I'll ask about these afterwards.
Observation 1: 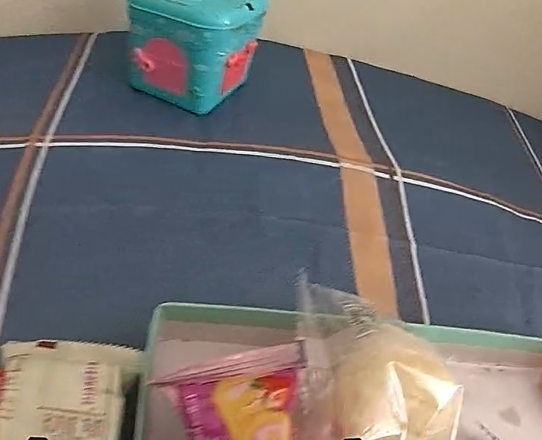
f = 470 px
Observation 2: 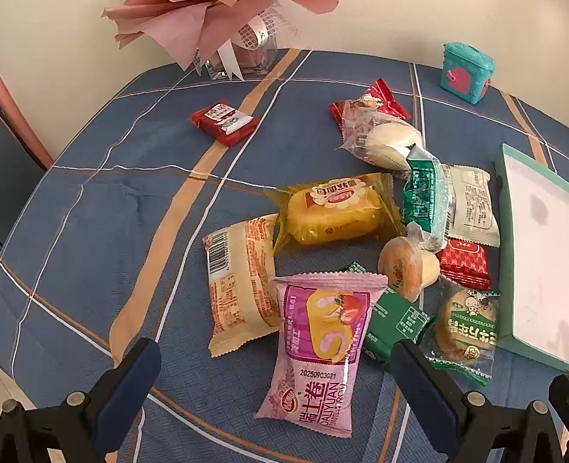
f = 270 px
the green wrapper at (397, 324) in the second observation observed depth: 15.6 cm.
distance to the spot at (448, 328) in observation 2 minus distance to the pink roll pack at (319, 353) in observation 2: 2.2 cm.
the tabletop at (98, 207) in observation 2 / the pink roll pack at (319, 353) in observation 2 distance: 31.2 cm.
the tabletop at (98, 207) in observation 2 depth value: 28.5 cm.
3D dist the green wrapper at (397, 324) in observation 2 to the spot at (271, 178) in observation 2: 18.0 cm.
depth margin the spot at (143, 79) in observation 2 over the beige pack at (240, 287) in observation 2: 35.0 cm.
